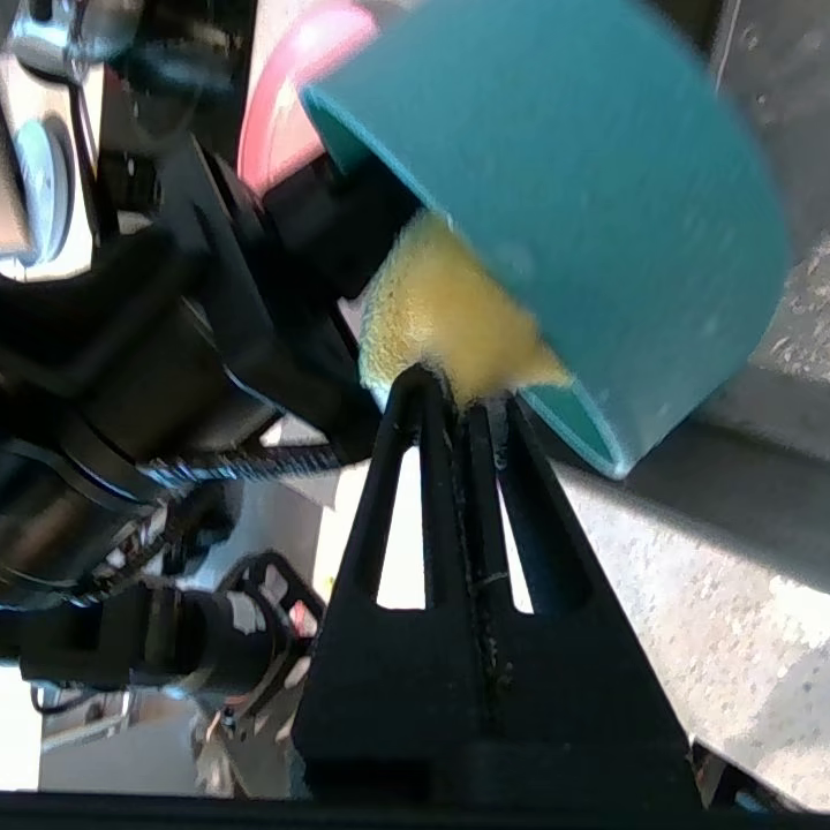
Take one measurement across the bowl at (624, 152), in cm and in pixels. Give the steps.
Real span ≈ 5.0 cm
Edge pixels: (485, 265), (711, 83)
Span in pixels = √((711 − 485)² + (265 − 83)²) = 290 px
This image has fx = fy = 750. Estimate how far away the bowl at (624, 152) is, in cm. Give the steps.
Distance from the camera = focal length × real span ÷ span in pixels = 750 × 5.0 ÷ 290 = 12.9 cm
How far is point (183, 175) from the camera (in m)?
0.215
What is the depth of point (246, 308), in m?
0.176
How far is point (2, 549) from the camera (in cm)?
22.1
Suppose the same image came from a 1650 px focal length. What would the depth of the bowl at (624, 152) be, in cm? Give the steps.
Distance from the camera = focal length × real span ÷ span in pixels = 1650 × 5.0 ÷ 290 = 28.4 cm
